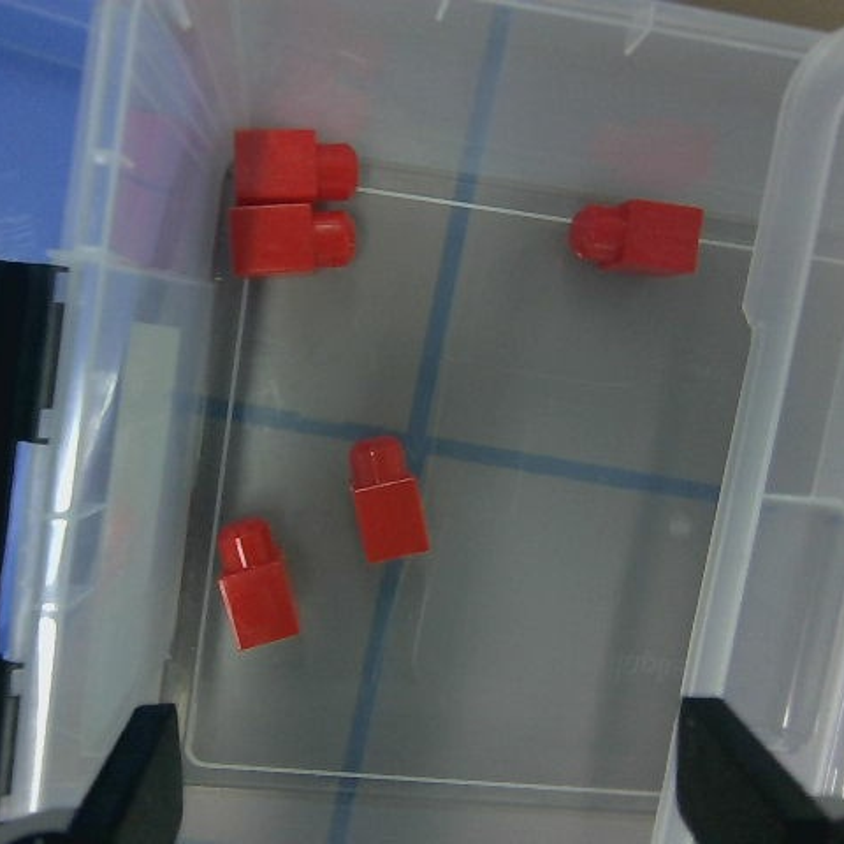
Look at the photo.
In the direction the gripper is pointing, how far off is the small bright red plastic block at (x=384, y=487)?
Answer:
222 mm
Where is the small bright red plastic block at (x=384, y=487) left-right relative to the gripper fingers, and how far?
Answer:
Left: 3 mm
